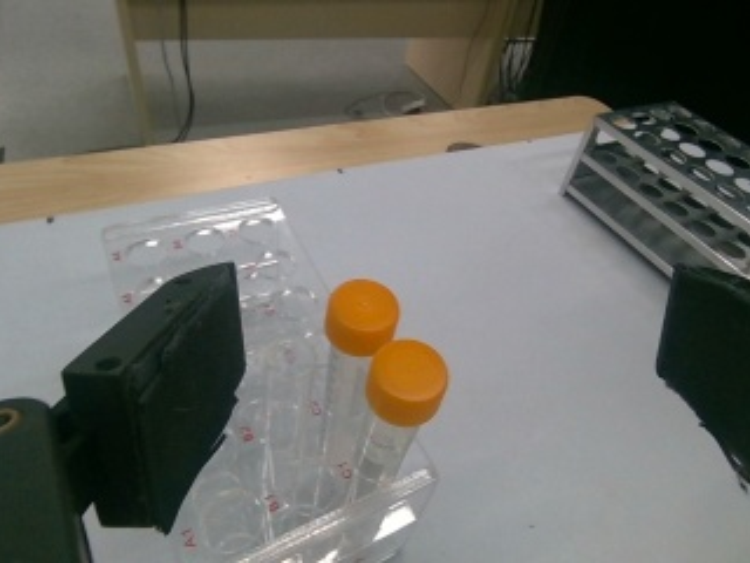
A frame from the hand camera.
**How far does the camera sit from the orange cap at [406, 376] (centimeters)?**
The depth is 13.1 centimeters.

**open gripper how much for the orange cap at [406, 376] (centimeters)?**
Just about 2.0 centimeters.

